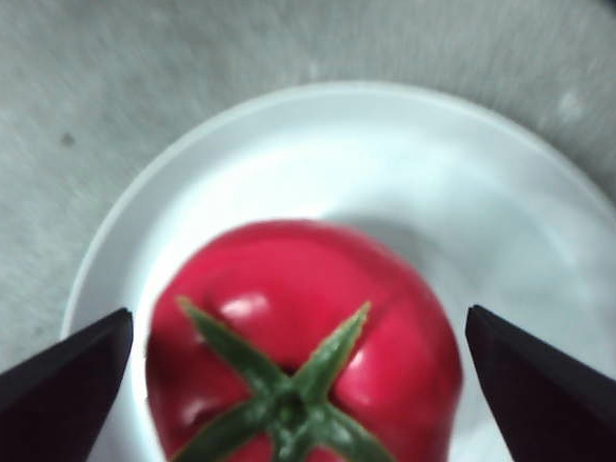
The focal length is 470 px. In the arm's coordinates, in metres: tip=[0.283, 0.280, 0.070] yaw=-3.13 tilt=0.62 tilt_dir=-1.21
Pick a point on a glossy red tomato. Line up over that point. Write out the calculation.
Glossy red tomato: pixel (302, 325)
Where the gripper would land: (303, 321)
Gap right in the picture ≈ 0.006 m
Gap up in the picture ≈ 0.000 m
Picture right, in the arm's axes = (cos(yaw), sin(yaw)) = (cos(-3.13), sin(-3.13)) = (-1.000, -0.012)
Picture up, in the arm's axes = (-sin(yaw), cos(yaw)) = (0.012, -1.000)
Move = gap right · picture right + gap up · picture up = 0.006 · (-1.000, -0.012) + 0.000 · (0.012, -1.000) = (-0.006, 0.000) m
Target = tip + move = (0.283, 0.280) + (-0.006, 0.000) = (0.277, 0.280) m
Distance to move = √((-0.006)² + 0.000²) = 0.006 m
Lined up already (within 0.02 m)? 0.006 < 0.02, so yes
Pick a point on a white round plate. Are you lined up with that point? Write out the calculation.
White round plate: pixel (376, 158)
Where the gripper would land: (303, 321)
Gap right in the picture ≈ 0.018 m
Gap up in the picture ≈ 0.055 m
Picture right, in the arm's axes = (cos(yaw), sin(yaw)) = (cos(-3.13), sin(-3.13)) = (-1.000, -0.012)
Picture up, in the arm's axes = (-sin(yaw), cos(yaw)) = (0.012, -1.000)
Move = gap right · picture right + gap up · picture up = 0.018 · (-1.000, -0.012) + 0.055 · (0.012, -1.000) = (-0.017, -0.055) m
Target = tip + move = (0.283, 0.280) + (-0.017, -0.055) = (0.266, 0.225) m
Distance to move = √((-0.017)² + (-0.055)²) = 0.058 m
Lined up (within 0.02 m)? 0.058 ≥ 0.02, so no
